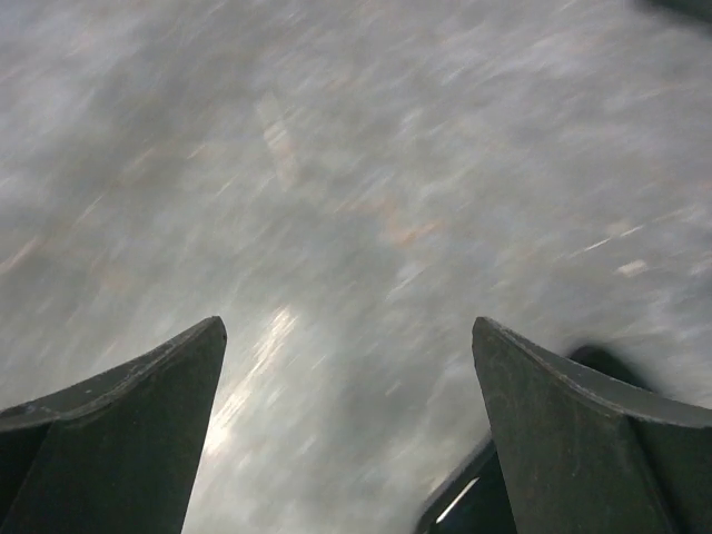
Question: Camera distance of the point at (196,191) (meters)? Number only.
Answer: 0.280

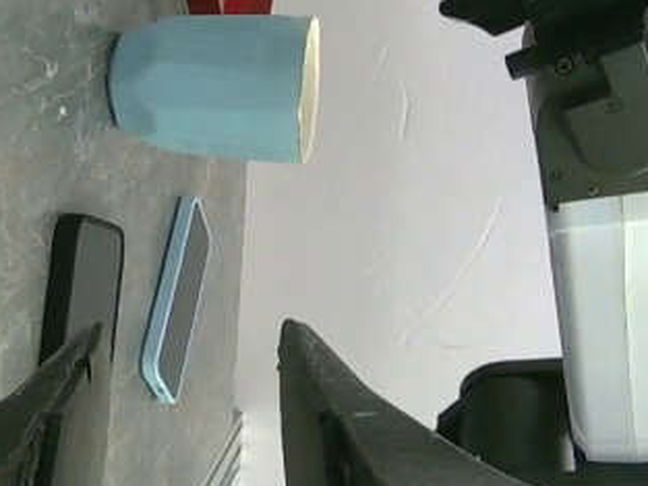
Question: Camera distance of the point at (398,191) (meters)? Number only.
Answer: 0.921

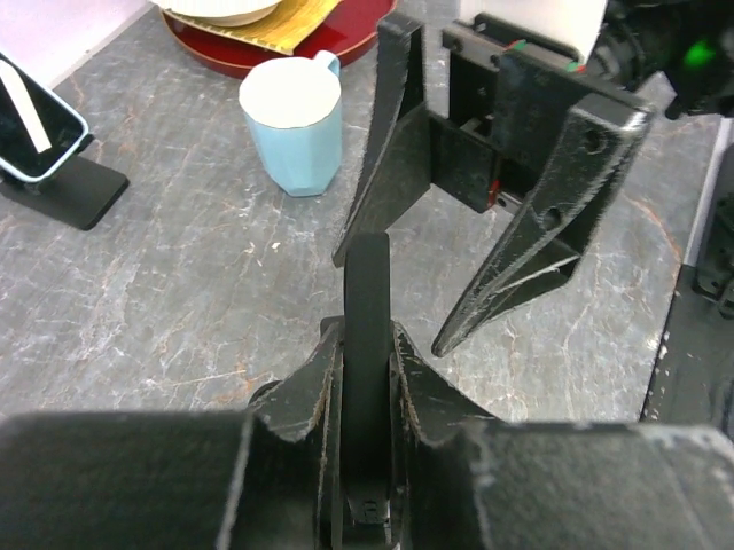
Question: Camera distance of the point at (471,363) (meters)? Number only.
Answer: 0.384

